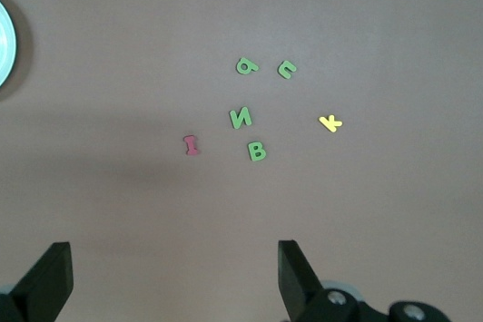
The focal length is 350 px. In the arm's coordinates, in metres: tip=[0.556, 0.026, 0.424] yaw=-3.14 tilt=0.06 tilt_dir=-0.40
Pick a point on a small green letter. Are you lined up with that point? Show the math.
Small green letter: at (256, 148)
Where the gripper would land: (204, 130)
Offset right in the picture ≈ 0.087 m
Offset up in the picture ≈ -0.030 m
Picture right, in the arm's axes = (cos(yaw), sin(yaw)) = (cos(-3.14), sin(-3.14)) = (-1.000, -0.002)
Picture up, in the arm's axes = (-sin(yaw), cos(yaw)) = (0.002, -1.000)
Move = offset right · picture right + offset up · picture up = 0.087 · (-1.000, -0.002) + (-0.030) · (0.002, -1.000) = (-0.087, 0.030) m
New position = tip + move = (0.556, 0.026) + (-0.087, 0.030) = (0.469, 0.056) m
Distance to move = √((-0.087)² + 0.030²) = 0.092 m
Lined up (within 0.02 m)? 0.092 ≥ 0.02, so no
